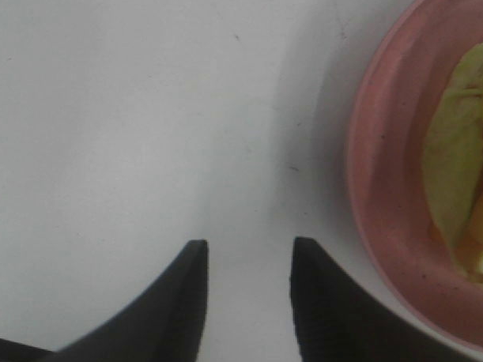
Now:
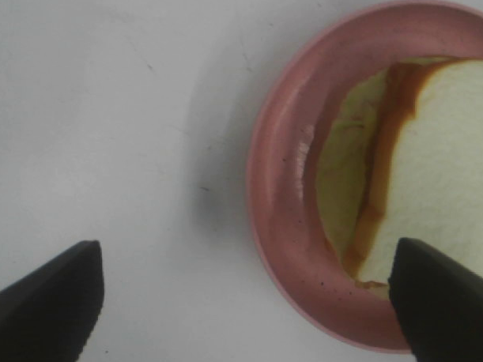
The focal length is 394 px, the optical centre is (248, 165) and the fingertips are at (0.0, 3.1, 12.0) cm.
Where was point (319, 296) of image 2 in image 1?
[422, 289]
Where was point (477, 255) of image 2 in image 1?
out of view
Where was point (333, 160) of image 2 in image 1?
[443, 135]
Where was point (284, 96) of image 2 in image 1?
[386, 64]
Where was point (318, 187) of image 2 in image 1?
[426, 167]
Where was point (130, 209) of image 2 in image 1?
[219, 190]
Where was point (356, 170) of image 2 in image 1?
[472, 147]
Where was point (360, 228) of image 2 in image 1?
[478, 212]
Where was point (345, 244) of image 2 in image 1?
[457, 231]
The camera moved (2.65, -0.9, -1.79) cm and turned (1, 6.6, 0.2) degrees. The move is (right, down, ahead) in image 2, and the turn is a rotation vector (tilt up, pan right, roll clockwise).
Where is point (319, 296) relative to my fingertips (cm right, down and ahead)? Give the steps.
Same point in image 1: (422, 289)
Lens distortion: small
With the camera's turn undone = (422, 289) rotated by (-1, -6.6, -0.2) degrees = (371, 291)
Shift in x = 371 - 319 = 52 px
Pixels from centre = 371 - 248 = 123 px
Depth = (focal length * move right - pixels from centre * move ahead) / shift = (394 * 2.65 - 123 * (-1.79)) / 52 = (1044.1 - (-220.17)) / 52 = 1264.27 / 52 = 24.3 cm
Right of the camera = (x - centre x) * depth / focal length = (319 - 248) * 24.3 / 394 = 4.4 cm
Down from the camera = (y - centre y) * depth / focal length = (296 - 165) * 24.3 / 394 = 8.1 cm
Offset = (right, down, depth) - fingertips = (4.4, 8.1, 24.3) - (0.0, 3.1, 12.0) = (4.4, 5.0, 12.3) cm
If I closed now, would that point be between the fingertips? no
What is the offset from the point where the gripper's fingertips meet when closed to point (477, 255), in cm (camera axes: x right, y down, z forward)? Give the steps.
Same point in image 1: out of view, so can't triangulate
Depth by eye ~ 21.7 cm
Right of the camera = (x - centre x) * depth / focal length = (477 - 248) * 21.7 / 394 = 12.6 cm
Down from the camera = (y - centre y) * depth / focal length = (255 - 165) * 21.7 / 394 = 5.0 cm
Offset = (right, down, depth) - fingertips = (12.6, 5.0, 21.7) - (0.0, 3.1, 12.0) = (12.6, 1.9, 9.7) cm
If I closed now, would that point be between the fingertips? no
